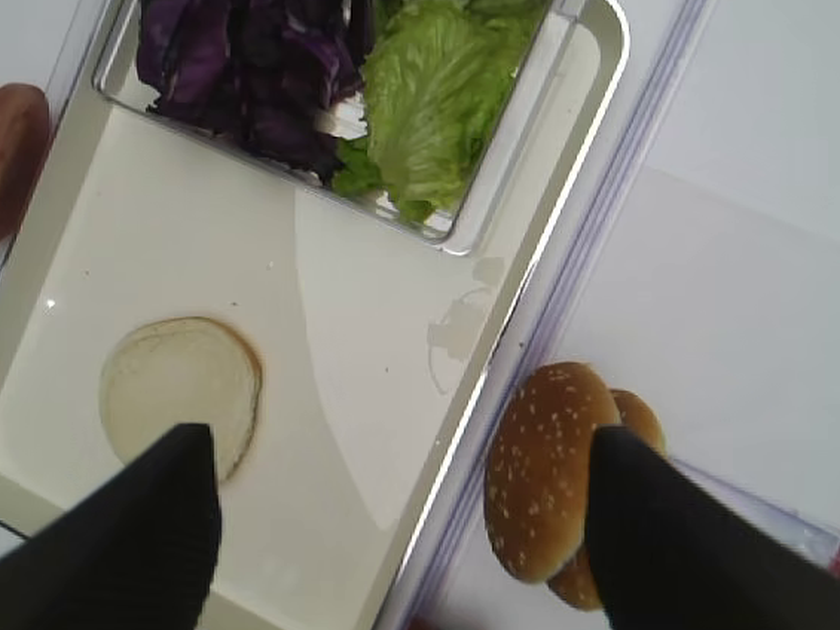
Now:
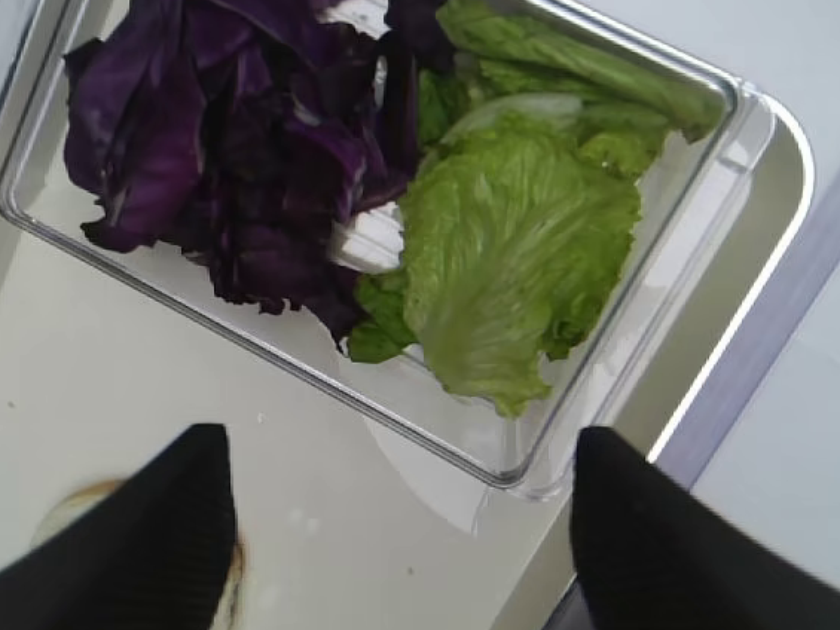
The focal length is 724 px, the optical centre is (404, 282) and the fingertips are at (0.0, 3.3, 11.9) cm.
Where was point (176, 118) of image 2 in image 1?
[211, 20]
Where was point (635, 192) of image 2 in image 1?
[513, 47]
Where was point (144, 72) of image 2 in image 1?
out of view
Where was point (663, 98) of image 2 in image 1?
out of view
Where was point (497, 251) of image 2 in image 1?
[423, 85]
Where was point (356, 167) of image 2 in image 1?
[332, 64]
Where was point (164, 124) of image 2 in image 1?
[203, 26]
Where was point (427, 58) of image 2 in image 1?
out of view
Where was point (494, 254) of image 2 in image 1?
[421, 87]
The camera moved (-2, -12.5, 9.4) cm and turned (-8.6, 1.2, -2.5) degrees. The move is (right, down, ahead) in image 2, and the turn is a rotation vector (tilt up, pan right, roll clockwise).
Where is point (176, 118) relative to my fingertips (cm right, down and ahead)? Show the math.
Match in image 1: (211, 20)
Lens distortion: small
With the camera's turn undone = (211, 20) rotated by (8.6, -1.2, 2.5) degrees = (195, -122)
Parallax in y = -122 − 118 = -240 px
Pixels from centre = -122 − 282 = -404 px
Depth = (focal length × move down − pixels from centre × move ahead) / parallax = (724 × (-12.5) − (-404) × 9.4) / (-240) = (-9050 − (-3797.6)) / (-240) = -5252.4 / (-240) = 21.9 cm
Right of the camera = (x − centre x) × depth / focal length = (176 − 404) × 21.9 / 724 = -6.9 cm
Down from the camera = (y − centre y) × depth / focal length = (118 − 282) × 21.9 / 724 = -5.0 cm
Offset = (right, down, depth) − fingertips = (-6.9, -5.0, 21.9) − (0.0, 3.3, 11.9) = (-6.9, -8.3, 10.0) cm
Between the fingers? no
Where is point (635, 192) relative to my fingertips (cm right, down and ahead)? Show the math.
Match in image 1: (513, 47)
Lens distortion: small
With the camera's turn undone = (513, 47) rotated by (8.6, -1.2, 2.5) degrees = (517, -74)
Parallax in y = -74 − 192 = -266 px
Pixels from centre = -74 − 282 = -356 px
Depth = (focal length × move down − pixels from centre × move ahead) / parallax = (724 × (-12.5) − (-356) × 9.4) / (-266) = (-9050 − (-3346.4)) / (-266) = -5703.6 / (-266) = 21.4 cm
Right of the camera = (x − centre x) × depth / focal length = (635 − 404) × 21.4 / 724 = 6.8 cm
Down from the camera = (y − centre y) × depth / focal length = (192 − 282) × 21.4 / 724 = -2.7 cm
Offset = (right, down, depth) − fingertips = (6.8, -2.7, 21.4) − (0.0, 3.3, 11.9) = (6.8, -6.0, 9.5) cm
Between the fingers? no
